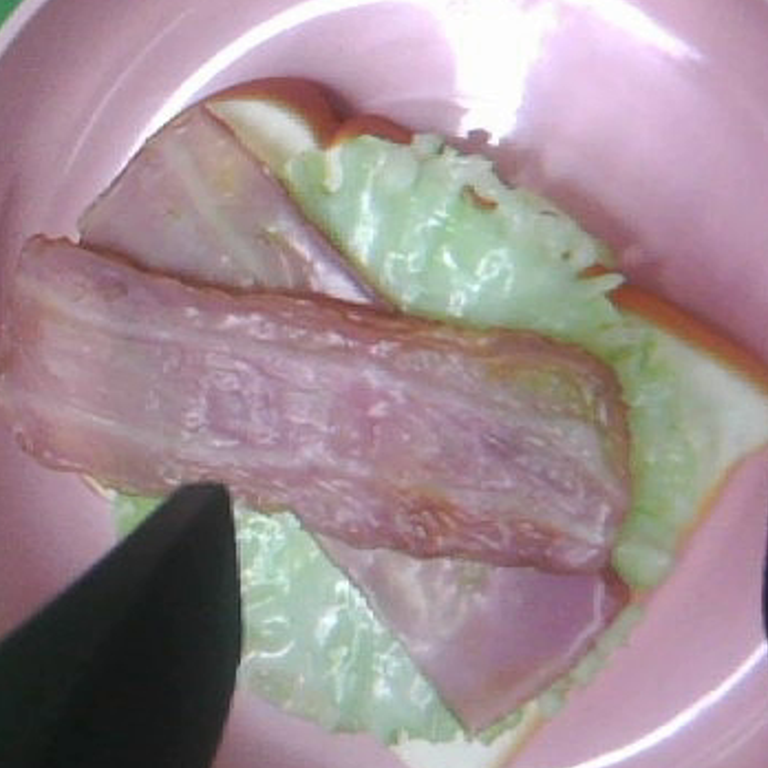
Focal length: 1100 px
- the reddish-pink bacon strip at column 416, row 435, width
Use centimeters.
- approximately 4.2 cm
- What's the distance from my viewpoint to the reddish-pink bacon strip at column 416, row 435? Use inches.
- approximately 7.9 in
